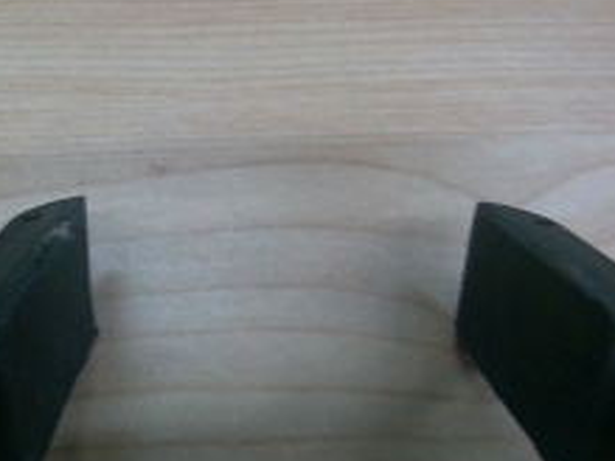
distance camera to pixel x=178, y=260	10.9 cm
camera depth of pixel x=172, y=178	11.6 cm
pixel x=273, y=428 camera depth	10.0 cm
pixel x=560, y=184 observed depth	12.6 cm
pixel x=349, y=265 distance from viewpoint	11.3 cm
pixel x=178, y=260 → pixel x=172, y=178 length	1.7 cm
estimated 3D distance, pixel x=206, y=192 to pixel x=273, y=428	4.5 cm
